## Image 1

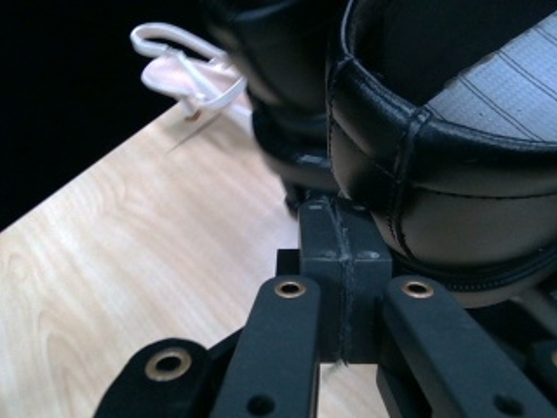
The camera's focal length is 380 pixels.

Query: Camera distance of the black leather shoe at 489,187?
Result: 7.0 cm
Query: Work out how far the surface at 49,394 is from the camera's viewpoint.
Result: 28.8 cm
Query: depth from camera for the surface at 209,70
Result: 40.3 cm
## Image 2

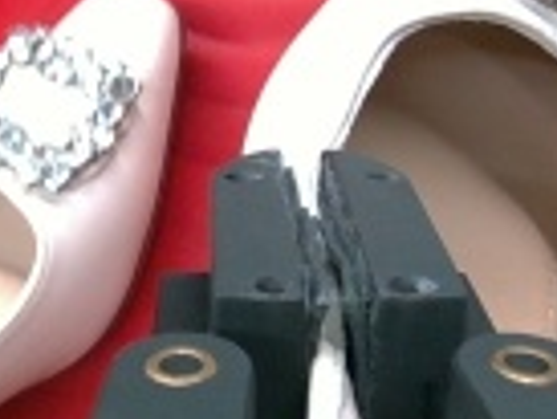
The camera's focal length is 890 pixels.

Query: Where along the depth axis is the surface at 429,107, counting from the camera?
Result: 18.0 cm
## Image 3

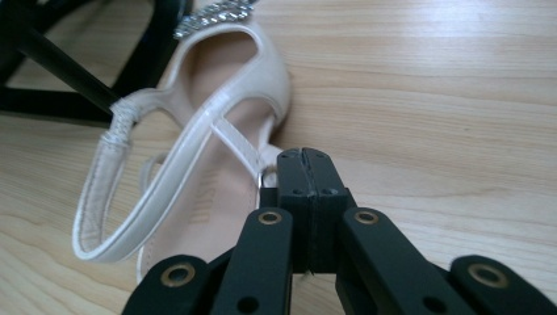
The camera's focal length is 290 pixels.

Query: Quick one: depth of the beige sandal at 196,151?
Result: 12.7 cm
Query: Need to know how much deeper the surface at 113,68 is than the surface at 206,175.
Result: 9.4 cm
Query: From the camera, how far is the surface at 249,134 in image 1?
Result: 40.4 cm
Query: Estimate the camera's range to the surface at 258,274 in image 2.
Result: 8.6 cm
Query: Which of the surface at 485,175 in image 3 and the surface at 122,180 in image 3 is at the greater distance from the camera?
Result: the surface at 122,180 in image 3
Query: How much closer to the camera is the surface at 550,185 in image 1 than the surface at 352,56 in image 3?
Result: 13.9 cm
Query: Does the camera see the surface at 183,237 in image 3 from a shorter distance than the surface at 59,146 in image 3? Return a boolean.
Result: true
